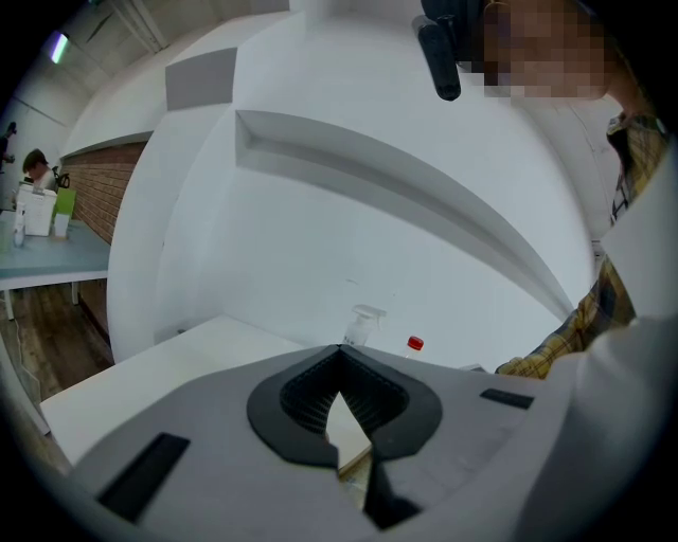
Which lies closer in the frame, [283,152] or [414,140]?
[414,140]

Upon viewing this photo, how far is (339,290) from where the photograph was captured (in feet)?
1.873

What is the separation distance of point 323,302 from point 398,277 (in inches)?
11.70

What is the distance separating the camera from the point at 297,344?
0.554 metres

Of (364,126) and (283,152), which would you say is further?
(283,152)

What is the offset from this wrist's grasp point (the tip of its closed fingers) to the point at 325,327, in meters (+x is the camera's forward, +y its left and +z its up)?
(0.462, 0.056, -0.167)

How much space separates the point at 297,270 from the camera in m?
0.555

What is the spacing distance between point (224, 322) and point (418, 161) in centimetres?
86.5

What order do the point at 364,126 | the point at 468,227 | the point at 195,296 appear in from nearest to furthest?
the point at 364,126 → the point at 195,296 → the point at 468,227

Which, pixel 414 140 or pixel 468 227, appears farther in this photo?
pixel 468 227

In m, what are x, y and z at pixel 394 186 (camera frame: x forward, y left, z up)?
(0.571, -0.220, 0.322)

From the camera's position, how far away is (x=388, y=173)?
54.9 cm

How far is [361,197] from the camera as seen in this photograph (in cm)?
56.3

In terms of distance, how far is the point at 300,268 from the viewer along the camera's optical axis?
0.556m

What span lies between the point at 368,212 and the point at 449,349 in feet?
2.410

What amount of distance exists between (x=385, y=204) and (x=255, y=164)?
1.744 ft

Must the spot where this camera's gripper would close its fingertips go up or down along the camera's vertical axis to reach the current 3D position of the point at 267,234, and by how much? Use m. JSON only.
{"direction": "up", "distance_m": 0.176}

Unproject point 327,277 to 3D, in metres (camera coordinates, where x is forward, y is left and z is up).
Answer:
(0.566, 0.038, -0.034)

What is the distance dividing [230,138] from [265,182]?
0.709ft

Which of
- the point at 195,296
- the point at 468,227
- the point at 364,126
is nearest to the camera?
the point at 364,126

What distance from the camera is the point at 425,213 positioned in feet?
1.924

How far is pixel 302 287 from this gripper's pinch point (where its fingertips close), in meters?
0.470

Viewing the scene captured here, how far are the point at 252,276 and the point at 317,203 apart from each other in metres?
0.355

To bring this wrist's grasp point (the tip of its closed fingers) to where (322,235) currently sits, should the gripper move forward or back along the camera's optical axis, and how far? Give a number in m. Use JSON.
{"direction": "forward", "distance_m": 0.447}

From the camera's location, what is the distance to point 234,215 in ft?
1.730

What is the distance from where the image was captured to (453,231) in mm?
602

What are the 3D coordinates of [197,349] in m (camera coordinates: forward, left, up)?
(0.313, 0.372, -0.216)
